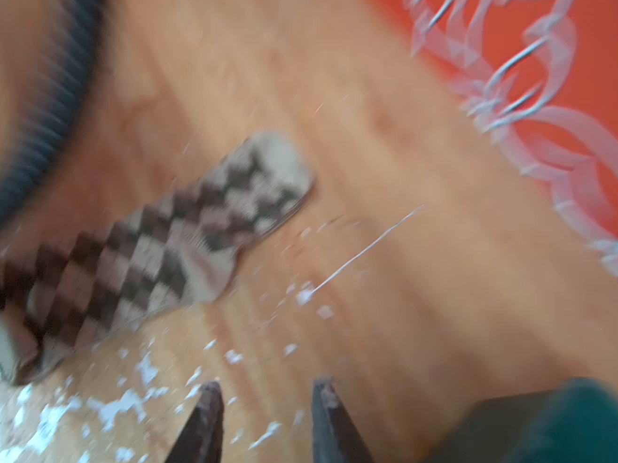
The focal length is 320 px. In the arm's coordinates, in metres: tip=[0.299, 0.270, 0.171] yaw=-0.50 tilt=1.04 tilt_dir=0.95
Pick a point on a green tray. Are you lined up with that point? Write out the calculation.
Green tray: pixel (559, 442)
Where the gripper would land if it went straight down: (222, 417)
Offset right in the image: about 0.239 m
Offset up in the image: about -0.018 m
Image right, in the arm's axes = (cos(yaw), sin(yaw)) = (cos(-0.50), sin(-0.50)) = (0.878, -0.479)
Image up, in the arm's axes = (-sin(yaw), cos(yaw)) = (0.479, 0.878)
Move = offset right * image right + offset up * image up = 0.239 * (0.878, -0.479) + (-0.018) * (0.479, 0.878) = (0.201, -0.130) m
New position = tip + move = (0.299, 0.270) + (0.201, -0.130) = (0.500, 0.140) m
Distance to move = sqrt(0.201^2 + (-0.130)^2) = 0.239 m
Lined up (within 0.02 m)? 0.239 >= 0.02, so no
